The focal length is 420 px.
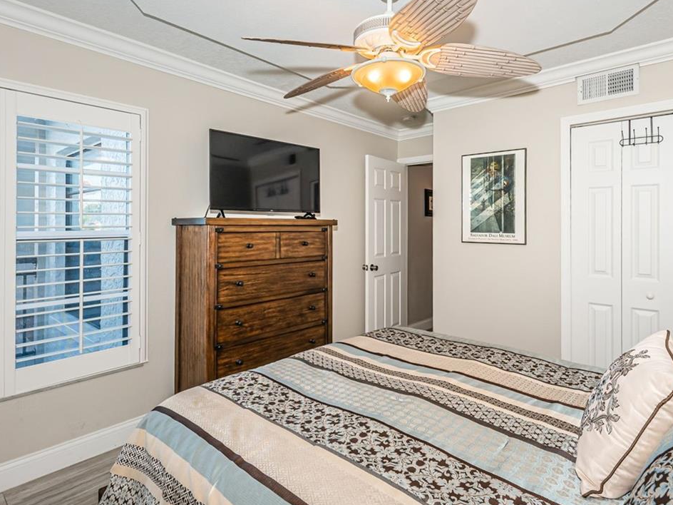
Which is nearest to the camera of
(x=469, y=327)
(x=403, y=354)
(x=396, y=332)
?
(x=403, y=354)

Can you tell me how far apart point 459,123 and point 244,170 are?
2.00 meters

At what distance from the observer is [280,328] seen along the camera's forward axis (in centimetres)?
337

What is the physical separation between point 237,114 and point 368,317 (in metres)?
2.44

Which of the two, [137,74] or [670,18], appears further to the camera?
[137,74]

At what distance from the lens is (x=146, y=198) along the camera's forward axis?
2997 mm

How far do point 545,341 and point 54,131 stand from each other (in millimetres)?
3730

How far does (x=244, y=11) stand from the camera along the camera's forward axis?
2.35 m

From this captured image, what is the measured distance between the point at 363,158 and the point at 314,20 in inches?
87.4

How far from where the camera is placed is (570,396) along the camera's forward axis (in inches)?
63.8

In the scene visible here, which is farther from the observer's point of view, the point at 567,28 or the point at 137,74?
the point at 137,74

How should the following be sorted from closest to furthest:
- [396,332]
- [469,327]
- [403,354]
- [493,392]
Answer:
[493,392], [403,354], [396,332], [469,327]

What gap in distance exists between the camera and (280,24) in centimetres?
249

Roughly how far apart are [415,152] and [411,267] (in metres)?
1.66

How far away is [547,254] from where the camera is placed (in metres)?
3.30

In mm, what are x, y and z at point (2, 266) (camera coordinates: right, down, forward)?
(-1809, 65, 2432)

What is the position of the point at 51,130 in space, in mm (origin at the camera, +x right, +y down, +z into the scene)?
(-1669, -734, 2573)

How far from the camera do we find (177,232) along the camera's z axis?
3200 millimetres

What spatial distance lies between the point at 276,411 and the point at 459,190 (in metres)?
2.88

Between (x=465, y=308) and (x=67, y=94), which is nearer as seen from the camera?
(x=67, y=94)

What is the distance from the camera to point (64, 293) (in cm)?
268

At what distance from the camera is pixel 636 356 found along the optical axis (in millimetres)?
1234

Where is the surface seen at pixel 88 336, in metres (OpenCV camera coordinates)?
(-1.54, 0.51, 2.78)
